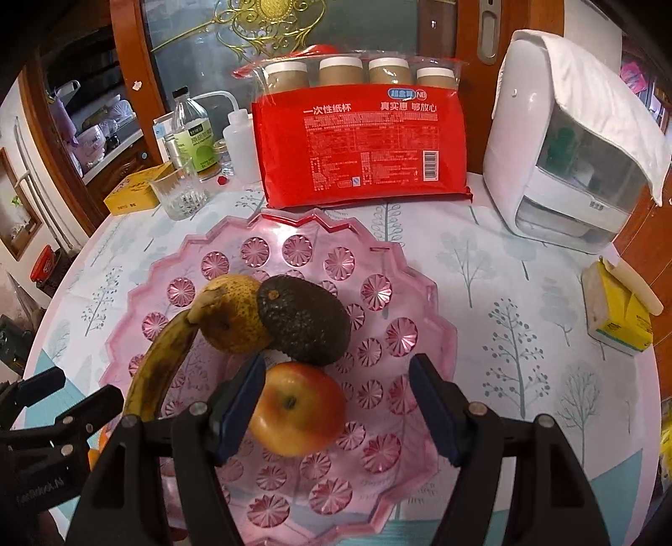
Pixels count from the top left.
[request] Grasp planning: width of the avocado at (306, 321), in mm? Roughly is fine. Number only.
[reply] 70
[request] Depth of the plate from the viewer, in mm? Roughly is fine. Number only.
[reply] 119
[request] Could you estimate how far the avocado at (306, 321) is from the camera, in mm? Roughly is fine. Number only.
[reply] 163
